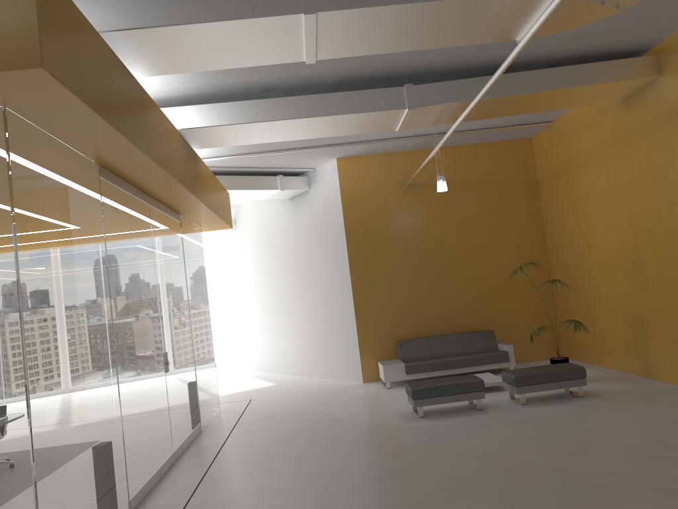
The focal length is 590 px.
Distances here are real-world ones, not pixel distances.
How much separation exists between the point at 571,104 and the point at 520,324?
488 cm

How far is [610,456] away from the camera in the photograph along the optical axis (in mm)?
5413

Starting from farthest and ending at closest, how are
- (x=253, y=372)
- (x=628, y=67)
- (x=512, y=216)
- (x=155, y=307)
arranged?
(x=253, y=372) > (x=512, y=216) > (x=628, y=67) > (x=155, y=307)

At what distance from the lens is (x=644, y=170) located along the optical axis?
823 centimetres

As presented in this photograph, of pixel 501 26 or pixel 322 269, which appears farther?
pixel 322 269

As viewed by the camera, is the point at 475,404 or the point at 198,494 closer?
the point at 198,494

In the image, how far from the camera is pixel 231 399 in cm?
1147

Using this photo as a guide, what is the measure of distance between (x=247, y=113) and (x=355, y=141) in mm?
3628

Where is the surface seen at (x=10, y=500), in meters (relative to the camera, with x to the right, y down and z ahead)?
(-2.08, 1.56, 3.72)

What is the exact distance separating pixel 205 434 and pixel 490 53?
21.2 ft

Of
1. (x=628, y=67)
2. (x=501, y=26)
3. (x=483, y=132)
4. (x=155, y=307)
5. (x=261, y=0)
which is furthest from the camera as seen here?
(x=483, y=132)

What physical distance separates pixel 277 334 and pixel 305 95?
27.0 ft

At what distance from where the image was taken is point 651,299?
8.43m

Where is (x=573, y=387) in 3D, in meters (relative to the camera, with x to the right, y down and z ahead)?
(3.18, 1.81, 7.99)

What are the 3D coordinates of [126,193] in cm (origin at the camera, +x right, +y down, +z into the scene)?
(-233, -67, 643)

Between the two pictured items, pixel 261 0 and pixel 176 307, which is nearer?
pixel 261 0

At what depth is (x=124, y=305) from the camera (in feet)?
19.4

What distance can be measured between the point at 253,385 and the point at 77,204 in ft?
28.7

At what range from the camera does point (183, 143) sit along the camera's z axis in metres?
7.35

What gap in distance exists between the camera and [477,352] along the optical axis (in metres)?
11.1

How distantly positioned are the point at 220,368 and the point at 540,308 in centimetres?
998

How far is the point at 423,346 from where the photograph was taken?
11.2m

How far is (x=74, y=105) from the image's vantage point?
4.05 m
